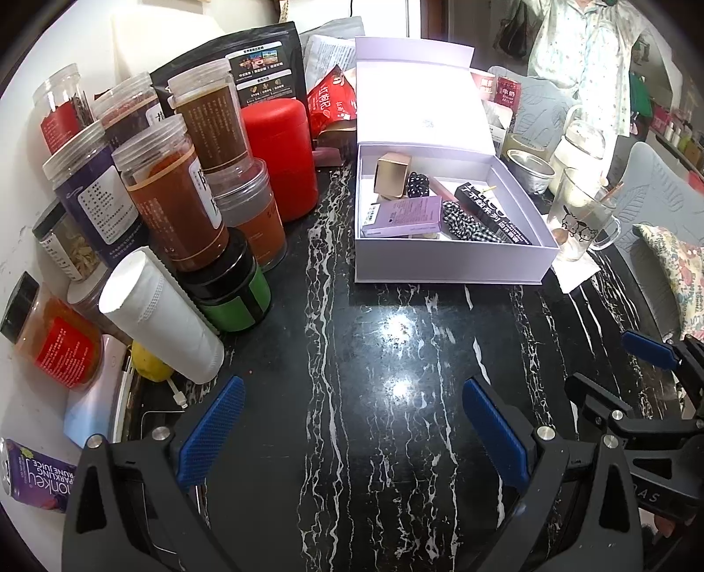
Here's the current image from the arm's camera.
Camera distance of point (384, 71)?
Answer: The z-distance from the camera to point (384, 71) is 35.4 cm.
The open lilac box at (449, 262) and the white tube at (159, 317): which is further from the camera?
Answer: Of the open lilac box at (449, 262) and the white tube at (159, 317), the camera is farther from the open lilac box.
The black marble table at (387, 352) and point (210, 151): distance?
Answer: As the crow flies, the black marble table at (387, 352) to point (210, 151) is 24.0 cm.
So how far away from us is point (492, 501) in this picture?
Answer: The depth at point (492, 501) is 14.6 cm.
Is the checked scrunchie at (467, 222) more distant from the camera than 70 cm?
Answer: no
Find the depth of the purple carton at (403, 216).
Answer: From the lens, the purple carton at (403, 216) is about 28.1 cm away.
Is it the gold carton at (392, 174) or the black marble table at (387, 352) that's farther from the camera?
Answer: Between the gold carton at (392, 174) and the black marble table at (387, 352), the more distant from the lens is the gold carton.
Which is the far one, the long black carton at (495, 209) or point (210, 151)?
Answer: Between point (210, 151) and the long black carton at (495, 209), the one that lies farther from the camera is the long black carton at (495, 209).
